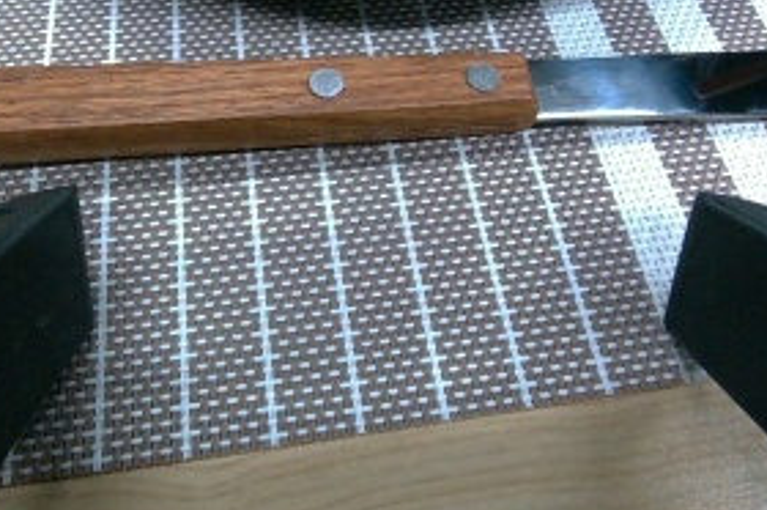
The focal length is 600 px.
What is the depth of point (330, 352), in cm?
9.3
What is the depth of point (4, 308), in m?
0.066
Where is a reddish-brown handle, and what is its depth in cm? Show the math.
Pixel: (127, 111)
Edges: (243, 60), (247, 145)
Apparent span = sqrt((247 - 243)**2 + (145 - 60)**2) = 85 px
Actual span ~ 1.5 cm
Distance from the camera = focal length * actual span / apparent span = 600 * 1.5 / 85 = 10.6 cm
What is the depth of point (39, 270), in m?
0.072
